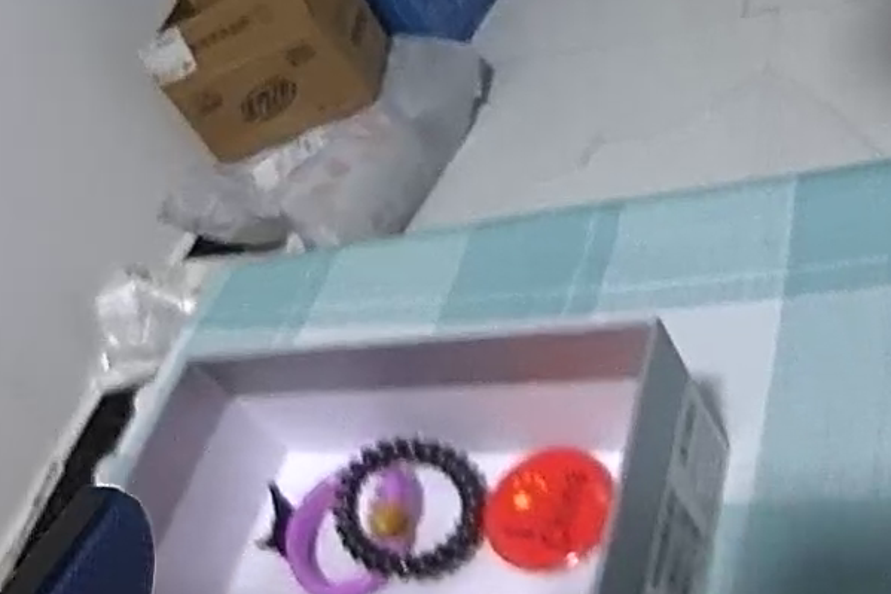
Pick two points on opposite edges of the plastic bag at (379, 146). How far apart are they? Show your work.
Physical size ≈ 41.3 cm
Edge pixels: (236, 241), (485, 78)
Size in the image = √((485 − 236)² + (241 − 78)²) = 298 px
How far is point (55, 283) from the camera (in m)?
1.070
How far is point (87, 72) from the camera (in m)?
1.129
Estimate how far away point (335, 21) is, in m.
1.135
